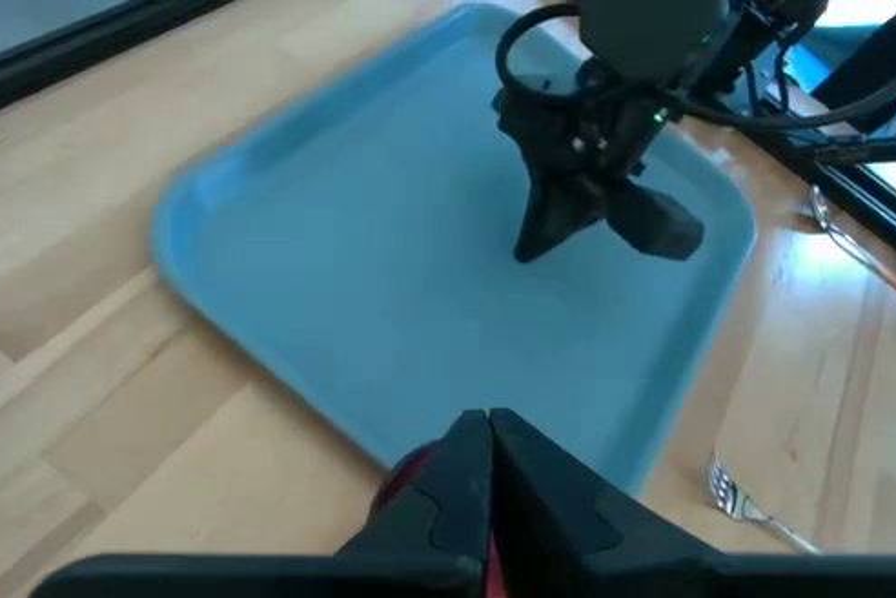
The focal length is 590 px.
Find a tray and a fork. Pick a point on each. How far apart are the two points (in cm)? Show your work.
Tray: pixel (334, 237), depth ≈ 41.2 cm
Fork: pixel (734, 502), depth ≈ 41.9 cm
Offset across the image ≈ 34.1 cm
Depth offset = 41.9 - 41.2 = 0.7 cm
Total distance = sqrt(offset across the image^2 + depth offset^2) = sqrt(34.1^2 + 0.7^2) = 34.1 cm
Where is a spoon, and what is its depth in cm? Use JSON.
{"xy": [818, 206], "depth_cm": 63.6}
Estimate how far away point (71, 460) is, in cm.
30.1
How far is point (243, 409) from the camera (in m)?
0.34
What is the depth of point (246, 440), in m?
0.33
